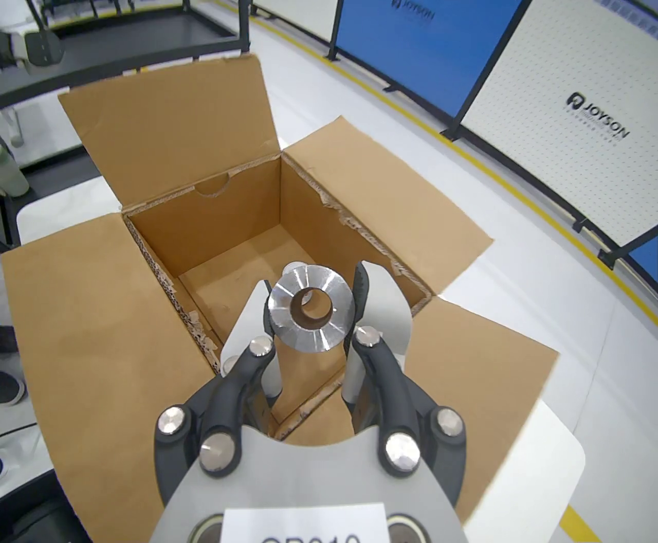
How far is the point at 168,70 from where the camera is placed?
0.867 feet

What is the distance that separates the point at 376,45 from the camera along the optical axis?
7.032 feet

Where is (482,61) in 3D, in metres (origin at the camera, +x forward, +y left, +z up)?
(1.709, -1.147, 1.481)

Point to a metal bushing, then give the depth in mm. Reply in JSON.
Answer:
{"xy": [312, 336], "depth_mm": 104}

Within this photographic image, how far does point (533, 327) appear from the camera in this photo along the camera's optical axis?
1.24m

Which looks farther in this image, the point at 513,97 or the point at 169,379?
the point at 513,97

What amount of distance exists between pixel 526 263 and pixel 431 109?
60.90 inches

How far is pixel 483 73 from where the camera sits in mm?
1743

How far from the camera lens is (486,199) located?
1.74 meters

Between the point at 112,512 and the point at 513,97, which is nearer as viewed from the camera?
the point at 112,512

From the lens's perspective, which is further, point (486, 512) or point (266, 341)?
point (486, 512)

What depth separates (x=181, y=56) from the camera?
1.766 ft

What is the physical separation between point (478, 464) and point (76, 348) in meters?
0.32

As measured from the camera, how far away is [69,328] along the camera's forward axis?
0.20 meters

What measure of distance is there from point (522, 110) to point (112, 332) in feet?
8.22

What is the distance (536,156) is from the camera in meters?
1.79

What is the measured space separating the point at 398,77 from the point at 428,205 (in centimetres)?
250.2

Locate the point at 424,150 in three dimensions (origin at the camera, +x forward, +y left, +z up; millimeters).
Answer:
(1927, -774, 887)
